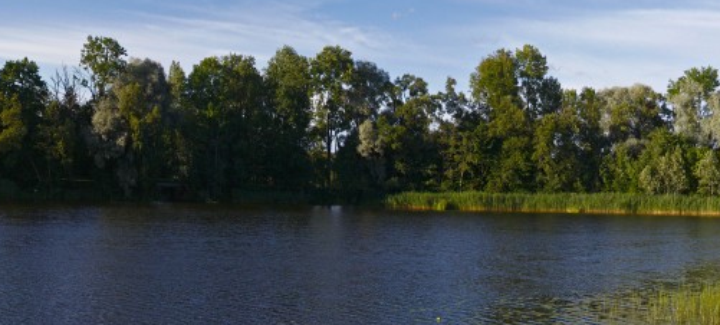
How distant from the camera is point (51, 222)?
5307cm

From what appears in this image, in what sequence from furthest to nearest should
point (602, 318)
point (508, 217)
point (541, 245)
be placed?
1. point (508, 217)
2. point (541, 245)
3. point (602, 318)

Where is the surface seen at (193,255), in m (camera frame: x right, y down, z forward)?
(-6.83, 3.79, 36.63)

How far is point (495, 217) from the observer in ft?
238

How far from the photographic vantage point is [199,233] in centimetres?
4766

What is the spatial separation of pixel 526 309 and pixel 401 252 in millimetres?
16479

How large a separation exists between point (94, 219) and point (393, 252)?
24693mm

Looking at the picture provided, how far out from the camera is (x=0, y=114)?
78542 millimetres

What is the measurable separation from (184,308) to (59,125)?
201 feet

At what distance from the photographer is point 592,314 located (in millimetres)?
23538

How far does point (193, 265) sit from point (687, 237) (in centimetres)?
3084

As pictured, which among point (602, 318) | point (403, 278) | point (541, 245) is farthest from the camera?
point (541, 245)

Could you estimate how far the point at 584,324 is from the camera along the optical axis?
21952 mm

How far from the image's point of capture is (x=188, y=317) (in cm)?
2225

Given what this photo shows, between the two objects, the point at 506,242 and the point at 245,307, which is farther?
the point at 506,242

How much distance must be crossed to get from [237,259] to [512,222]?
1387 inches

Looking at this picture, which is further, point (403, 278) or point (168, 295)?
point (403, 278)

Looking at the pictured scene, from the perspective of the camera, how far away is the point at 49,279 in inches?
1115

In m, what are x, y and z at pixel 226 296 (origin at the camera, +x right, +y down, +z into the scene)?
(-3.82, 3.84, 25.57)

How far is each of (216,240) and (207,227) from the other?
334 inches

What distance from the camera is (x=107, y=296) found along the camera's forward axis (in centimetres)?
2498

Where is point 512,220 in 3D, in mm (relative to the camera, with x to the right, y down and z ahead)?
(11981, 4551, 68676)
